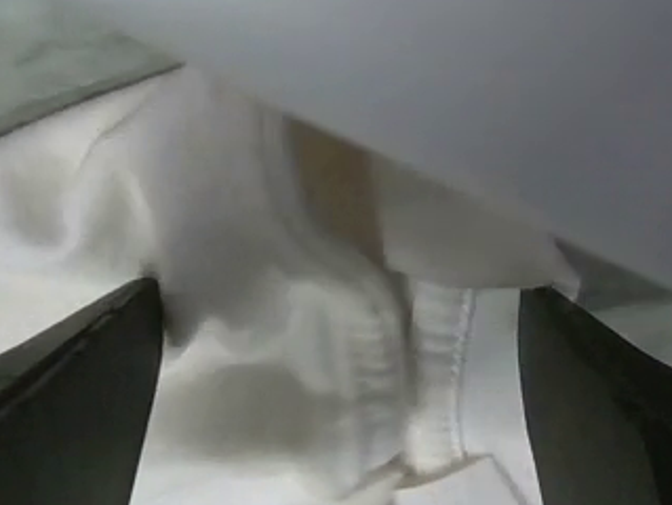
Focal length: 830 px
Prompt: Does pixel (529, 499) lie beyond 30 cm of the camera? Yes or no?
Response: No.

Prompt: How far into the scene is pixel (561, 299), counting from the camera?
Response: 13.1 cm.

Prompt: Find the distance between pixel (228, 186) and the camera.
Response: 14.2 cm.

Prompt: Find the distance between pixel (161, 428) and the camera.
Response: 16.7 cm.

Prompt: What's the distance from my viewpoint to pixel (515, 228)?
Response: 14.2 cm.

Prompt: How far away does pixel (416, 497) sit from the point where this was shot?
Response: 17.5 cm.

